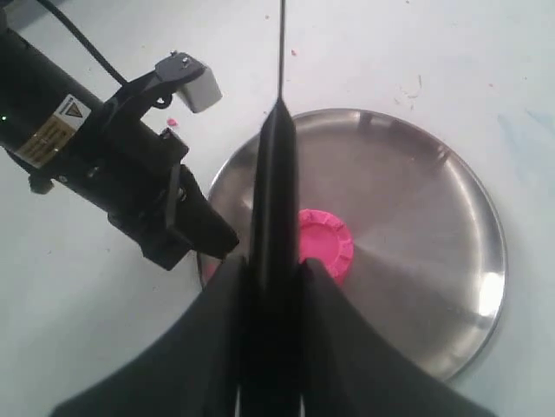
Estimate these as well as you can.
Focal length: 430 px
| closest to lens, the spot at (x=454, y=51) or the spot at (x=515, y=327) | spot at (x=515, y=327) |
| real distance the spot at (x=23, y=188) to the pink dough at (x=325, y=244) (cm) | 31.3 |
| larger camera distance the pink dough at (x=325, y=244) or the spot at (x=257, y=387) | pink dough at (x=325, y=244) |
| which farther the spot at (x=527, y=357) vs the spot at (x=23, y=188) | spot at (x=23, y=188) |
